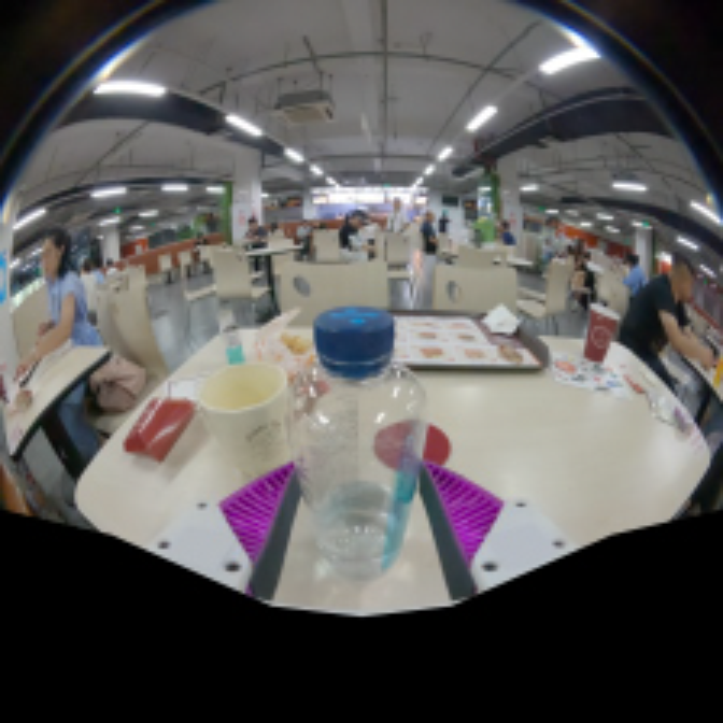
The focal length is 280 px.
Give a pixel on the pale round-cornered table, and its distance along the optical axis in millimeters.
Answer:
(550, 437), 313 millimeters

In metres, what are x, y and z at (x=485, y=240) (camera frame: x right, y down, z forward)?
(1.111, -1.084, 2.224)

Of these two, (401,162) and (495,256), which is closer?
(495,256)

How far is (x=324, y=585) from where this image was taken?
0.556 ft

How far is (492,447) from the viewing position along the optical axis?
311 mm

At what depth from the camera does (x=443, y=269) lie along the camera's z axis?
2.591 feet

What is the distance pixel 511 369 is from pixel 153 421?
576 mm

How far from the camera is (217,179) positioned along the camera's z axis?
5.507 meters

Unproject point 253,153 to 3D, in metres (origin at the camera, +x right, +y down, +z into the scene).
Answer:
(-2.696, -5.067, 5.087)

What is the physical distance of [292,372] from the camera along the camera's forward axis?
43.6cm

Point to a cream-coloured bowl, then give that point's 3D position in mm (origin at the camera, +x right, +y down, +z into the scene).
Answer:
(243, 395), at (-135, 40, 297)

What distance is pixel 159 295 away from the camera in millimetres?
4734

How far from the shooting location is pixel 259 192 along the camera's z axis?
574.6 centimetres

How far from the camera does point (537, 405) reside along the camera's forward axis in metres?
0.378

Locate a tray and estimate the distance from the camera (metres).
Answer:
(443, 340), 0.570 metres

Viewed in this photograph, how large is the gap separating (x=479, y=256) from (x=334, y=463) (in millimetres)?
1833

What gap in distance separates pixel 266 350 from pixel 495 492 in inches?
14.38

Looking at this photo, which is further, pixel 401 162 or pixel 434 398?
pixel 401 162

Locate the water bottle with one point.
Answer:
[356,447]

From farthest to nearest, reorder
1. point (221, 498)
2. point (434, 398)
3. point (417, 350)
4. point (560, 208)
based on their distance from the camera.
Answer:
point (560, 208)
point (417, 350)
point (434, 398)
point (221, 498)

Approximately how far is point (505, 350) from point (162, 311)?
15.771 ft
